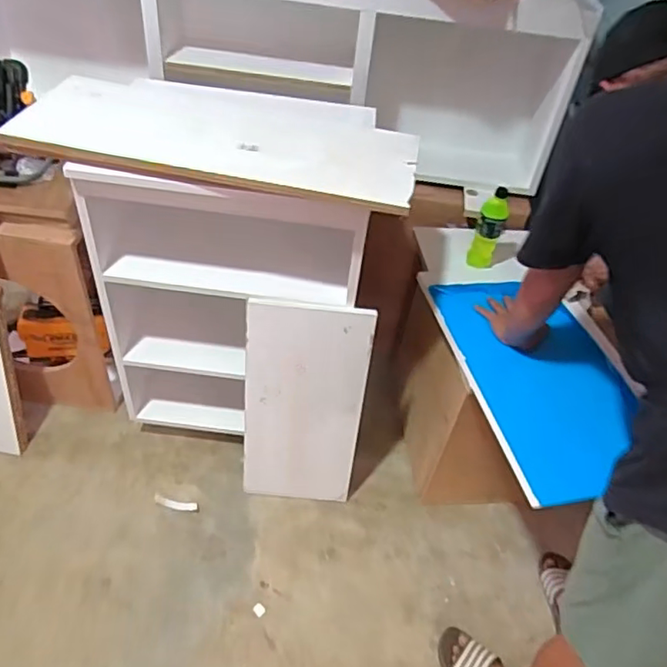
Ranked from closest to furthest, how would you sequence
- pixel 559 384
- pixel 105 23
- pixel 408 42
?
pixel 559 384, pixel 408 42, pixel 105 23

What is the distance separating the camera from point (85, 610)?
4.571 ft

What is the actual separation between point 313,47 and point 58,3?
0.706 m

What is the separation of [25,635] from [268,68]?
151.2 cm

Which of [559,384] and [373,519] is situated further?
[373,519]

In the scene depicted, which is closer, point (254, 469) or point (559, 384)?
point (559, 384)

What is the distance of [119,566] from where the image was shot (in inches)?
58.25

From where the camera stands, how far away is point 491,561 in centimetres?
156.0

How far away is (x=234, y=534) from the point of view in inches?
60.78

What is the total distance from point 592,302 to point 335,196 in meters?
0.722

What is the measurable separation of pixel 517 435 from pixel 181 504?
3.109ft

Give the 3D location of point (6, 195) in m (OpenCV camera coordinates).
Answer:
(-0.770, -0.326, 1.362)

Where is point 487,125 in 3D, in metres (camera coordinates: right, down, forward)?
(0.448, -0.608, 1.688)

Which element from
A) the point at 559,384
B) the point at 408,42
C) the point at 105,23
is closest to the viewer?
the point at 559,384

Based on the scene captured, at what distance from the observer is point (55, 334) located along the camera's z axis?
1813 mm

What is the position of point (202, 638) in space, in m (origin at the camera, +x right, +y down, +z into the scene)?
(-0.310, 0.721, 1.365)

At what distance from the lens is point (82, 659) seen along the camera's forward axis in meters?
1.316

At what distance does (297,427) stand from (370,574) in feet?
1.446

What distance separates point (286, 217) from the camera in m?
1.150

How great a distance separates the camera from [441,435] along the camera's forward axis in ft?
4.926

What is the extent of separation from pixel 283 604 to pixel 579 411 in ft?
2.786

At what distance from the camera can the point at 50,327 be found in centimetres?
179.5

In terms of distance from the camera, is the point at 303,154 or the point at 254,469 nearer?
the point at 303,154
